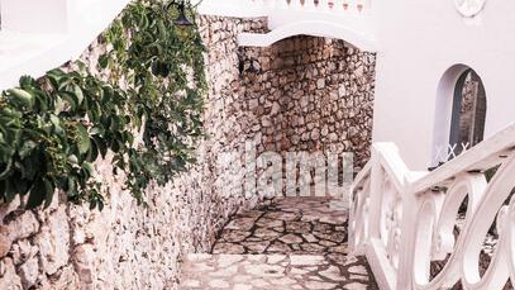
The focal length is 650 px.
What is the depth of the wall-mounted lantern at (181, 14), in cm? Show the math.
Edge pixels: (173, 0), (184, 26)
Physical span ≈ 23.9 cm
Span in pixels = √((184 - 173)² + (26 - 0)²) = 28 px
Depth = focal length × physical span / span in pixels = 650 × 23.9 / 28 = 554.8 cm
